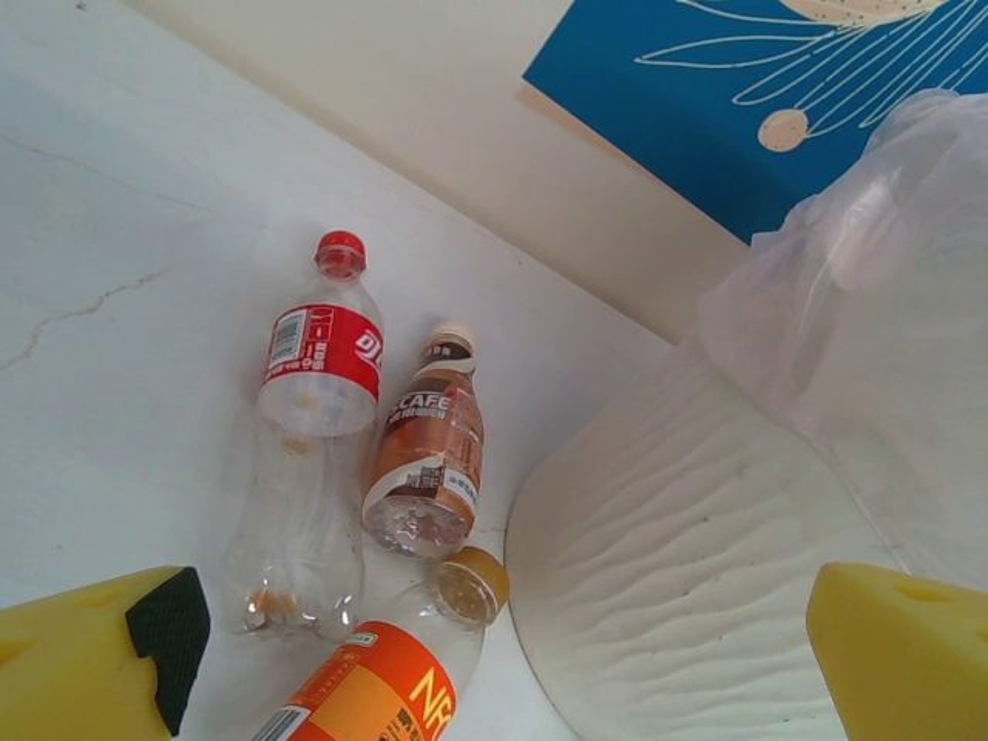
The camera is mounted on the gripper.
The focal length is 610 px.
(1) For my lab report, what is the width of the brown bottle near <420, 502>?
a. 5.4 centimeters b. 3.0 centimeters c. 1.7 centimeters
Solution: a
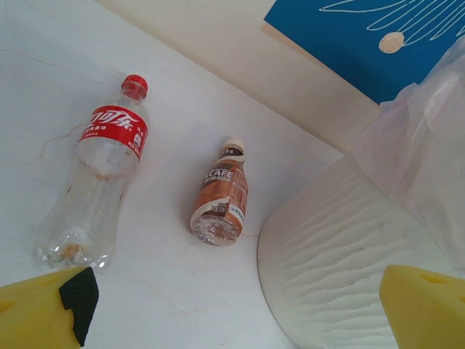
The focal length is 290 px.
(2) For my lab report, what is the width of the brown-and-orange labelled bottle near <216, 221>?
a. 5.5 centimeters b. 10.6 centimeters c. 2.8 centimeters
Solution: a
